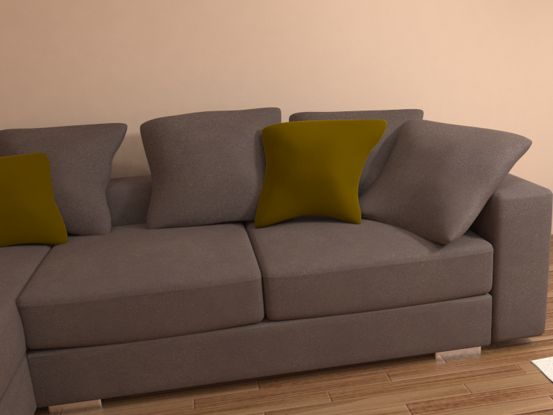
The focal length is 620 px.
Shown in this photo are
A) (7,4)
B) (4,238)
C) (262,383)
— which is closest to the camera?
(262,383)

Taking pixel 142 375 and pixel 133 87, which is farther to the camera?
pixel 133 87

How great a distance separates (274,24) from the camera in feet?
12.2

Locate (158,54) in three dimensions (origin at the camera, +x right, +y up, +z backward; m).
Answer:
(-0.70, 0.90, -3.67)

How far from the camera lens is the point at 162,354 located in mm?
2582

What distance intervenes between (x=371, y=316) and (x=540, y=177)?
219 centimetres

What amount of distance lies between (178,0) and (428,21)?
1525mm

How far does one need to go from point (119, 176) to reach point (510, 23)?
2.64 m

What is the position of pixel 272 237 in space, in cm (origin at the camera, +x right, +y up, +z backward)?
(-2, -14, -294)

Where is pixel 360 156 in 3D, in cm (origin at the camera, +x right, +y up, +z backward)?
(41, 25, -304)

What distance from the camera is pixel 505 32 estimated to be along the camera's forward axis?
155 inches

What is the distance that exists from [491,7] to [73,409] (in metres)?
3.31

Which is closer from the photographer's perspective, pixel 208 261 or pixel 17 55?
pixel 208 261

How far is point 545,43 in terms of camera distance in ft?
13.1

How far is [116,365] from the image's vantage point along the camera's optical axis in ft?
8.41

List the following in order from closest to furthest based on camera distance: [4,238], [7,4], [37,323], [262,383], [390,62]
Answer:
1. [37,323]
2. [262,383]
3. [4,238]
4. [7,4]
5. [390,62]

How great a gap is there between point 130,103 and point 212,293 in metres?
1.65

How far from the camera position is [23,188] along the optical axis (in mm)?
3083

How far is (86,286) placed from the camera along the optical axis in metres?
2.51

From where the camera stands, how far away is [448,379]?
2656 mm

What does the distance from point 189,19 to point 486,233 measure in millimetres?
2091

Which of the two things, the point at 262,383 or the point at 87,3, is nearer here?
the point at 262,383

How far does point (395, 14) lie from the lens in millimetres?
3807
